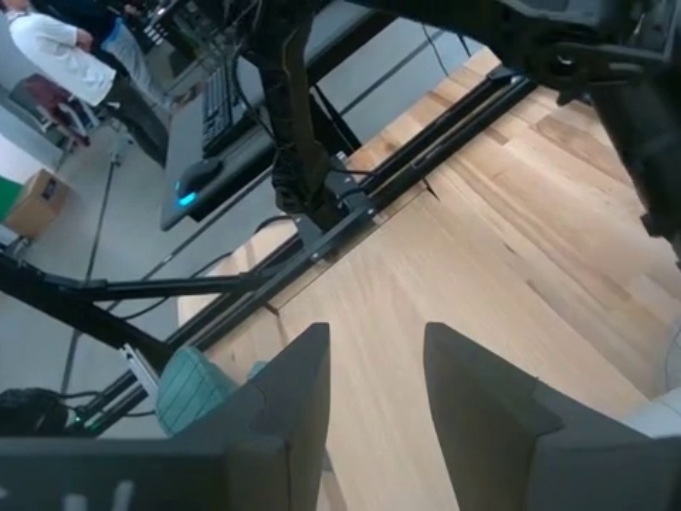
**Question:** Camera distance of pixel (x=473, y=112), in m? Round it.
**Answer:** Pixel (x=473, y=112) has a depth from the camera of 0.70 meters.

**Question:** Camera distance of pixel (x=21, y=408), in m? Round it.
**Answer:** Pixel (x=21, y=408) has a depth from the camera of 0.74 meters.

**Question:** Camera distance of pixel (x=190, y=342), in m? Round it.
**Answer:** Pixel (x=190, y=342) has a depth from the camera of 0.78 meters.

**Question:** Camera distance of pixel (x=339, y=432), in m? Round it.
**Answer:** Pixel (x=339, y=432) has a depth from the camera of 0.35 meters.

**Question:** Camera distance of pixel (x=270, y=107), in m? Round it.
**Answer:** Pixel (x=270, y=107) has a depth from the camera of 0.52 meters.

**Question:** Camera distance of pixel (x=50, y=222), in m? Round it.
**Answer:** Pixel (x=50, y=222) has a depth from the camera of 5.32 meters.

